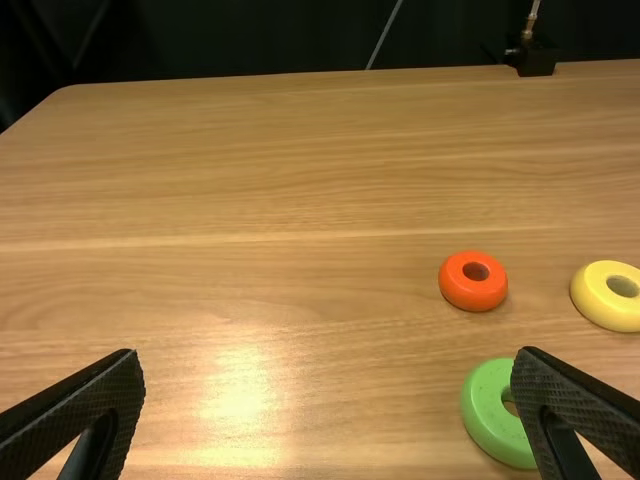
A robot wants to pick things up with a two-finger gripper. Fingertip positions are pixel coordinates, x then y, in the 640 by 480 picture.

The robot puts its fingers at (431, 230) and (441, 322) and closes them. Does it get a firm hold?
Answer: No

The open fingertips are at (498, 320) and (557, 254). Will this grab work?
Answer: No

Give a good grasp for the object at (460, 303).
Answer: [[422, 272], [521, 305]]

